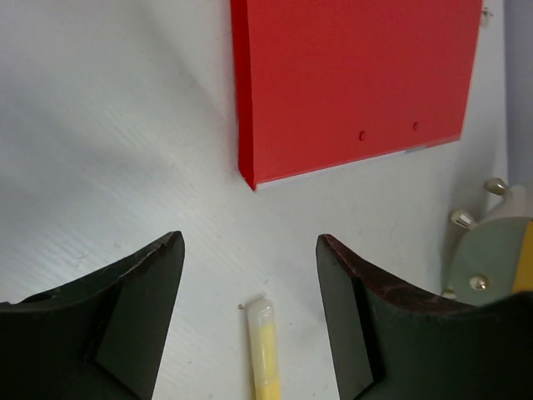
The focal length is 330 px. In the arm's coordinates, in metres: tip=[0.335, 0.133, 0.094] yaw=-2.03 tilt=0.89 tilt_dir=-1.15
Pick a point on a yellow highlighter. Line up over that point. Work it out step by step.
Yellow highlighter: at (265, 350)
Spot straight below the gripper: (178, 206)
Offset right in the image ≈ 0.067 m
Offset up in the image ≈ -0.135 m
Image right, in the arm's axes = (cos(yaw), sin(yaw)) = (cos(-2.03), sin(-2.03)) = (-0.443, -0.896)
Image up, in the arm's axes = (-sin(yaw), cos(yaw)) = (0.896, -0.443)
Move = offset right × image right + offset up × image up = 0.067 × (-0.443, -0.896) + (-0.135) × (0.896, -0.443) = (-0.151, 0.000) m
New position = tip + move = (0.335, 0.133) + (-0.151, 0.000) = (0.184, 0.133) m
Distance to move = √((-0.151)² + 0.000²) = 0.151 m
Lined up before the move (within 0.02 m)? 0.151 ≥ 0.02, so no
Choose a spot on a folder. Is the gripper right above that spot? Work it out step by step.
Folder: at (350, 83)
Spot straight below the gripper: (178, 206)
Offset right in the image ≈ 0.134 m
Offset up in the image ≈ 0.081 m
Image right, in the arm's axes = (cos(yaw), sin(yaw)) = (cos(-2.03), sin(-2.03)) = (-0.443, -0.896)
Image up, in the arm's axes = (-sin(yaw), cos(yaw)) = (0.896, -0.443)
Move = offset right × image right + offset up × image up = 0.134 × (-0.443, -0.896) + 0.081 × (0.896, -0.443) = (0.013, -0.156) m
New position = tip + move = (0.335, 0.133) + (0.013, -0.156) = (0.348, -0.023) m
Distance to move = √(0.013² + (-0.156)²) = 0.157 m
Lined up (within 0.02 m)? 0.157 ≥ 0.02, so no
